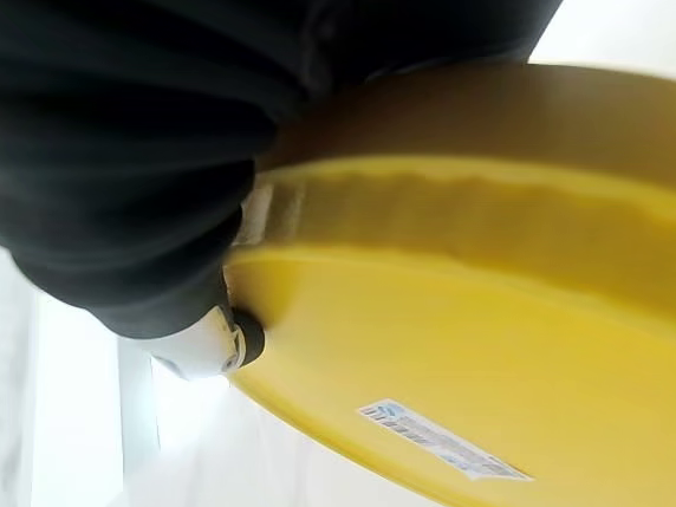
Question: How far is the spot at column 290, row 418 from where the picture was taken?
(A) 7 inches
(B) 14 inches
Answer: (A)

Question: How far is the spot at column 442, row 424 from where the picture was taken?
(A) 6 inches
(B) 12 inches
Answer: (A)

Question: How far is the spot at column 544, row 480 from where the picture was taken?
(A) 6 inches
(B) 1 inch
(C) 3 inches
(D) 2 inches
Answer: (A)

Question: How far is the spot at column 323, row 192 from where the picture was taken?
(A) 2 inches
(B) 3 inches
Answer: (B)

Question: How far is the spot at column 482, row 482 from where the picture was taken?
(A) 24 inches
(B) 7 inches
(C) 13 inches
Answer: (B)

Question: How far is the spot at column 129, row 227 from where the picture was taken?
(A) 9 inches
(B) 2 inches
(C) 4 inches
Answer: (B)

